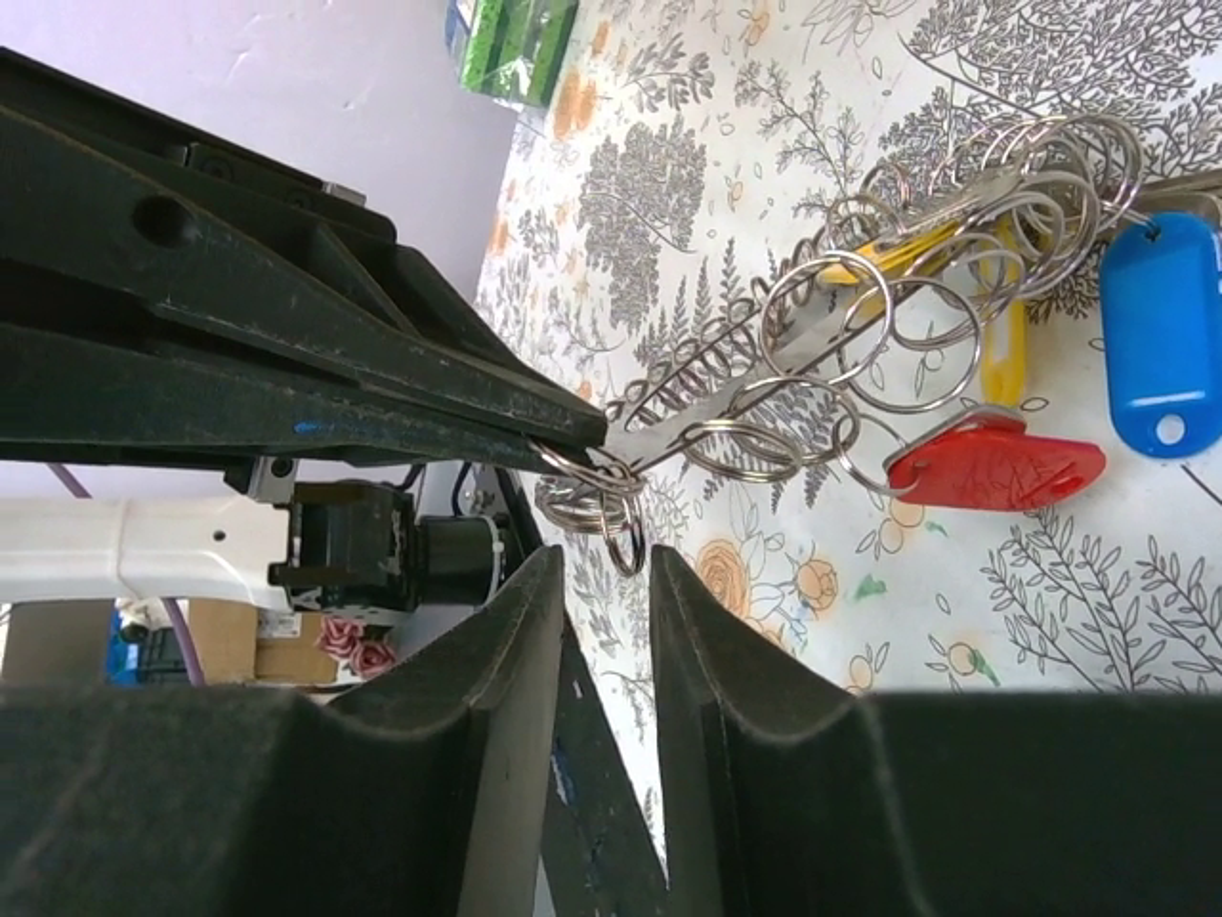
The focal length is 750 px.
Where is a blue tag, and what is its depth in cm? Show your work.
Location: (1159, 276)
Endpoints: (1160, 214), (1160, 457)
Apparent size = 457 − 214 = 243 px
Physical size ≈ 4.8 cm
Depth = focal length × physical size / apparent size = 750 × 4.8 / 243 = 14.8 cm
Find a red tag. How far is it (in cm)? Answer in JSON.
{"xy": [986, 467], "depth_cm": 14.4}
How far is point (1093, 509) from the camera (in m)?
0.16
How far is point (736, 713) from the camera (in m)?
0.07
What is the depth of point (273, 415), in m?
0.13
